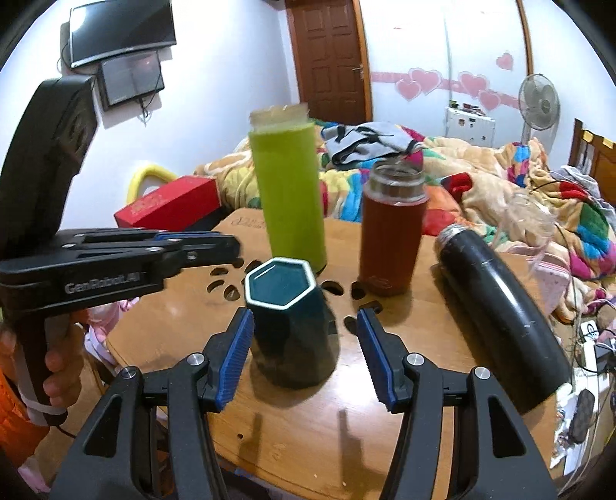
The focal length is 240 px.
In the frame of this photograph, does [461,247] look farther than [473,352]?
Yes

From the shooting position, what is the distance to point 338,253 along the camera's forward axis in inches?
12.02

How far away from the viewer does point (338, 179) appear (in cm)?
55.1

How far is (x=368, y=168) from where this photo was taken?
64.3 cm

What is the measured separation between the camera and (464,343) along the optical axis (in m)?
0.179

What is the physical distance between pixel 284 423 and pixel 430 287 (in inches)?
8.00

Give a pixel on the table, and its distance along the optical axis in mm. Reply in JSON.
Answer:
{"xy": [370, 442], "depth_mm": 130}

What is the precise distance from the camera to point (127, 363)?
194 mm

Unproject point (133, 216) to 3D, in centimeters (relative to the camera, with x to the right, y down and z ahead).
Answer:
(-40.1, -9.2, 45.9)

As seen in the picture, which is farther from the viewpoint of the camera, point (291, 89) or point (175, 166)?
point (291, 89)

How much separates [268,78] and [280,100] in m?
0.351

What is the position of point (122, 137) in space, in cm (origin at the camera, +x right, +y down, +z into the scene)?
(-98.7, -64.5, 90.6)

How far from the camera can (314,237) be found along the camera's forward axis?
0.248 m

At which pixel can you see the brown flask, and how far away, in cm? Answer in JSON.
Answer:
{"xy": [390, 235], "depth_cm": 19.2}

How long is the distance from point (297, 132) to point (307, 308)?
140 mm

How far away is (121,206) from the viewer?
1018 mm

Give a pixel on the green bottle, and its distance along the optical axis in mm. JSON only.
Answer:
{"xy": [286, 192], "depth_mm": 210}

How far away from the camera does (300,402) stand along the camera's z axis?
16.4cm

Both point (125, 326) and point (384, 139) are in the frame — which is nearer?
point (125, 326)

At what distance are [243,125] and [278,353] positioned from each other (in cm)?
214.3
